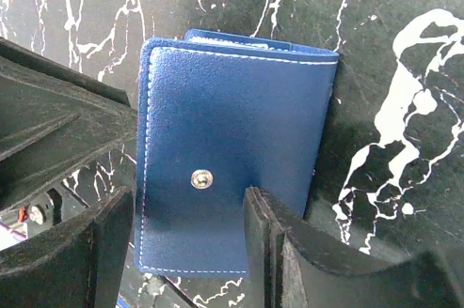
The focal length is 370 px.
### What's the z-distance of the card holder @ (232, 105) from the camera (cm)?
13.5 cm

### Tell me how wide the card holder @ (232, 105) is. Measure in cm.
7.1 cm

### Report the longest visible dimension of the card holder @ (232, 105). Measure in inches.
4.3 in

